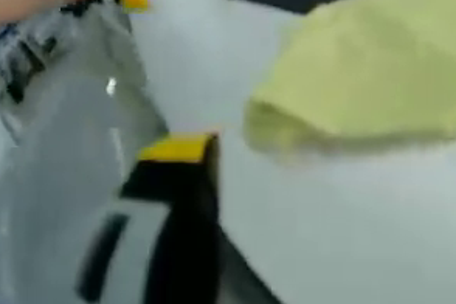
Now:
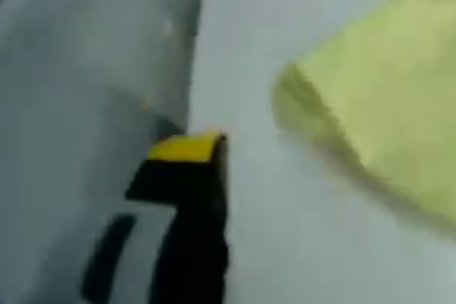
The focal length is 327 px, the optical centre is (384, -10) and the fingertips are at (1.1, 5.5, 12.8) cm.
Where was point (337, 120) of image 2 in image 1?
[298, 116]
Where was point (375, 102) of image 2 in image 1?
[315, 97]
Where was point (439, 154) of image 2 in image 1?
[374, 102]
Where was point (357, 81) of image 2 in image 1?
[296, 90]
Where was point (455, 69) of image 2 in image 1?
[355, 57]
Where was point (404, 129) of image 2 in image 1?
[345, 100]
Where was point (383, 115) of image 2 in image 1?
[325, 101]
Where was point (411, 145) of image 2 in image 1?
[355, 105]
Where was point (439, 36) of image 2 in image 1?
[335, 45]
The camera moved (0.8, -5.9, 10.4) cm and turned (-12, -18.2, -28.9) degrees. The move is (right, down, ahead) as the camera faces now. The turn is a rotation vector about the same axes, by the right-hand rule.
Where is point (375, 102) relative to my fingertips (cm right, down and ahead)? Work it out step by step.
In image 1: (315, 97)
Lens distortion: small
Corrected for the turn = (315, 97) rotated by (12, 18.2, 28.9) degrees = (393, 7)
Shift in y = 7 - 102 = -95 px
Pixels from centre = 7 - (-10) = 17 px
Depth = (focal length × move down - pixels from centre × move ahead) / shift = (327 × (-5.9) - 17 × 10.4) / (-95) = (-1929.3 - 176.8) / (-95) = -2106.1 / (-95) = 22.2 cm
Right of the camera ≈ -0.6 cm
Down from the camera ≈ 7.9 cm
Offset = (right, down, depth) - fingertips = (-0.6, 7.9, 22.2) - (1.1, 5.5, 12.8) = (-1.7, 2.4, 9.4) cm
Between the fingers? no
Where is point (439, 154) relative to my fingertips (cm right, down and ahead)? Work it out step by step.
In image 1: (374, 102)
Lens distortion: too large to triangulate
Depth by eye ≈ 19.5 cm
Right of the camera ≈ 3.7 cm
Down from the camera ≈ 10.8 cm
Offset = (right, down, depth) - fingertips = (3.7, 10.8, 19.5) - (1.1, 5.5, 12.8) = (2.6, 5.3, 6.7) cm
Between the fingers? no
